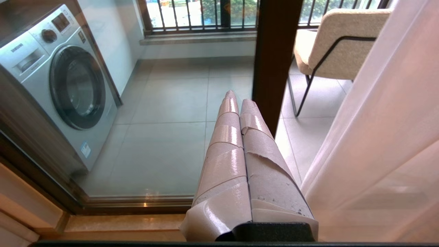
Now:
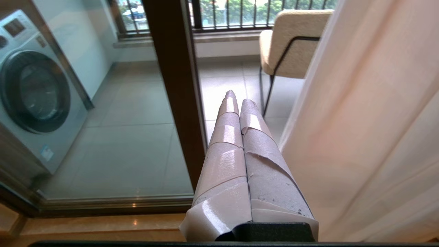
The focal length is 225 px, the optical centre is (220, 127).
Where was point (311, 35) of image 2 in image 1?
[359, 35]
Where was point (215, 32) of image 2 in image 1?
[244, 31]
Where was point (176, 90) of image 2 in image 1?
[265, 87]
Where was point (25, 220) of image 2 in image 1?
[68, 216]
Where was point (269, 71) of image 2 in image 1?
[306, 71]
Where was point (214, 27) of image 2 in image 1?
[243, 26]
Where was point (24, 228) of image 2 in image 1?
[68, 225]
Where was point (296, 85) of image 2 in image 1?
[326, 86]
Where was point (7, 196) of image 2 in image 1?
[55, 192]
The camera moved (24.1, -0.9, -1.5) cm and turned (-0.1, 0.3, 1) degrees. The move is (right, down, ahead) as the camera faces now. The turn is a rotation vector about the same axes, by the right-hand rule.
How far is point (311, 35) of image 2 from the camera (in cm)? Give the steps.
Same point in image 1: (359, 35)
Lens distortion: small
With the camera's turn undone = (359, 35) rotated by (0.1, -0.3, -1) degrees = (356, 32)
Parallax in x = 356 - 311 = 45 px
Pixels from centre = 356 - 220 = 136 px
Depth = (focal length * move right - pixels from centre * move ahead) / parallax = (225 * 24.1 - 136 * (-1.5)) / 45 = (5422.5 - (-204)) / 45 = 5626.5 / 45 = 125.0 cm
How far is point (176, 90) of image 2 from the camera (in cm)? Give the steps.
Same point in image 1: (265, 87)
Lens distortion: small
With the camera's turn undone = (265, 87) rotated by (0.1, -0.3, -1) degrees = (263, 86)
Parallax in x = 263 - 176 = 87 px
Pixels from centre = 263 - 220 = 43 px
Depth = (focal length * move right - pixels from centre * move ahead) / parallax = (225 * 24.1 - 43 * (-1.5)) / 87 = (5422.5 - (-64.5)) / 87 = 5487 / 87 = 63.1 cm
